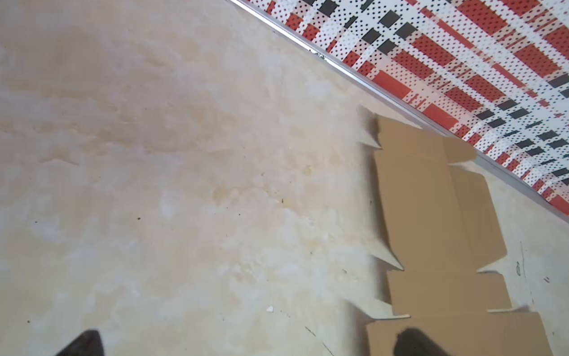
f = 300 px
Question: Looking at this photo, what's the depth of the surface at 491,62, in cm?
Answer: 47.9

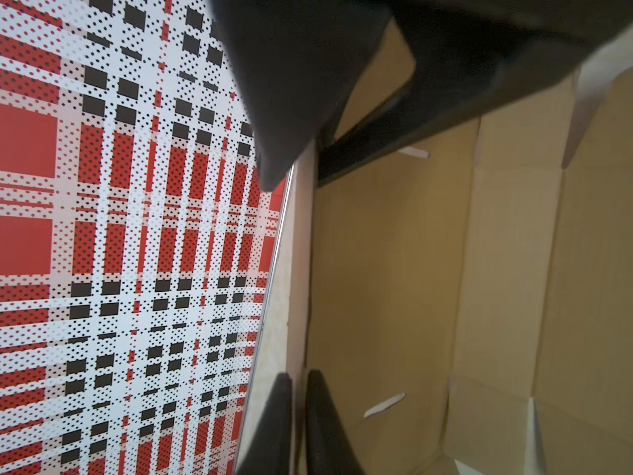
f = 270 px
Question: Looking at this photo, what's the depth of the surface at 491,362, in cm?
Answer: 21.5

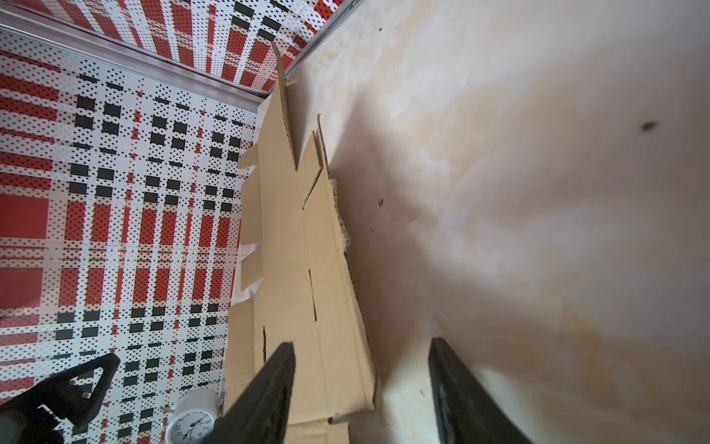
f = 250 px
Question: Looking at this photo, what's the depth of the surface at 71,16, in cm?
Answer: 38.1

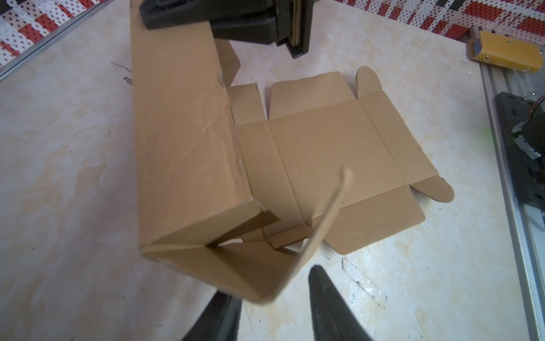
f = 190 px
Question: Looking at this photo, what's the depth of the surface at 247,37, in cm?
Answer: 12.3

